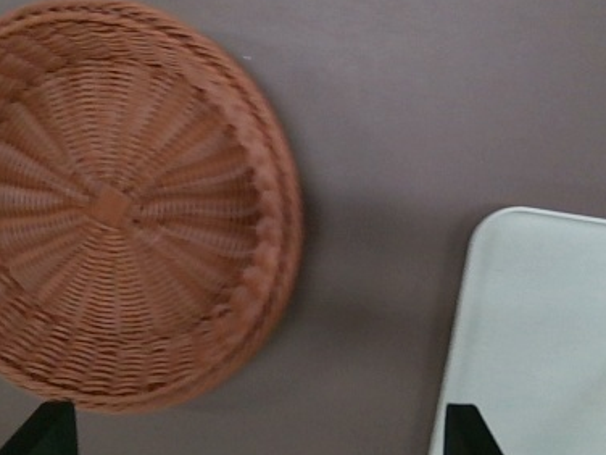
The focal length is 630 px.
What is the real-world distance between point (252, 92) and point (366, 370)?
233mm

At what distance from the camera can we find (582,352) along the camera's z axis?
1.530ft

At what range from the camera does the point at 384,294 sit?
0.48 m

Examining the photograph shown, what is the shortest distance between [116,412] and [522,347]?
0.31 metres

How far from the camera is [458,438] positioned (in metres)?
0.13

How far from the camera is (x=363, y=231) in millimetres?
469

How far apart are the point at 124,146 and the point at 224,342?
16.2 centimetres

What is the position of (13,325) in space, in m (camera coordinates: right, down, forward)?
(-0.224, 0.075, 0.487)

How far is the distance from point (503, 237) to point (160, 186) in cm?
25.6

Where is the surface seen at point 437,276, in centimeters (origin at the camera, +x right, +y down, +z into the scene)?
(10.1, 3.7, 47.0)

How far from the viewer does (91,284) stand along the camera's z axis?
0.49 meters

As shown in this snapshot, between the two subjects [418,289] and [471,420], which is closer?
[471,420]

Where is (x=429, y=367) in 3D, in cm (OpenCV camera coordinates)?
(9.8, 10.8, 48.5)

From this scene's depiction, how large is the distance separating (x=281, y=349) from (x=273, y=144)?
6.90 inches

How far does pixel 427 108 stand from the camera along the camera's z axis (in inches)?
17.57

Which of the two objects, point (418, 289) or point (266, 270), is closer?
point (266, 270)

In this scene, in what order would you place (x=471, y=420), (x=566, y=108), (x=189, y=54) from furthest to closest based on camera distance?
(x=566, y=108) → (x=189, y=54) → (x=471, y=420)

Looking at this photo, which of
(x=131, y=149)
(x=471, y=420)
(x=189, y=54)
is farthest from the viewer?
(x=131, y=149)

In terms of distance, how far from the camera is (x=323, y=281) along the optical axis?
0.48 metres

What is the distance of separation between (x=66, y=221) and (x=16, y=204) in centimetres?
4.3

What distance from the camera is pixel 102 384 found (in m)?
0.47

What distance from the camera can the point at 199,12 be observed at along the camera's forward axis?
17.76 inches
